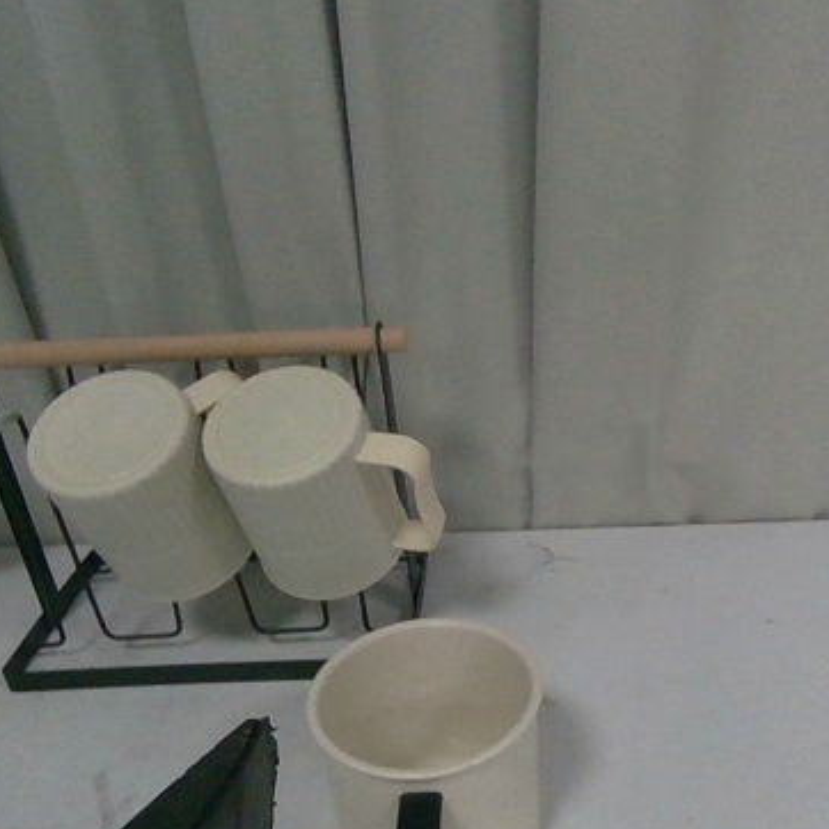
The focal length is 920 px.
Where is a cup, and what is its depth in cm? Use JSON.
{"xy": [422, 713], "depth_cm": 44.0}
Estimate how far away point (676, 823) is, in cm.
41.6
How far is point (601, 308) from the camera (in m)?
0.526
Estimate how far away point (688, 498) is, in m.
0.622
